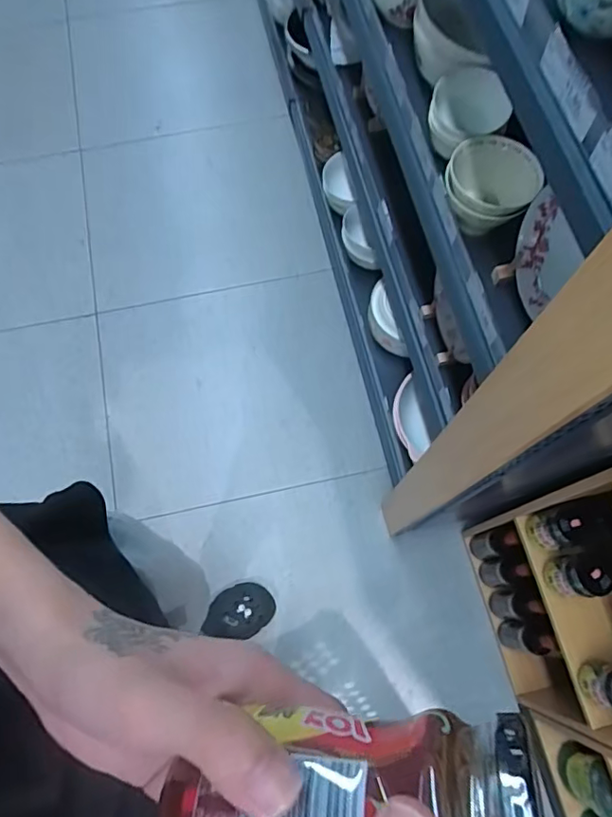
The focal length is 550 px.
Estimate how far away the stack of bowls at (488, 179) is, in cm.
78.1
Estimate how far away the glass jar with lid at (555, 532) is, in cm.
94.1
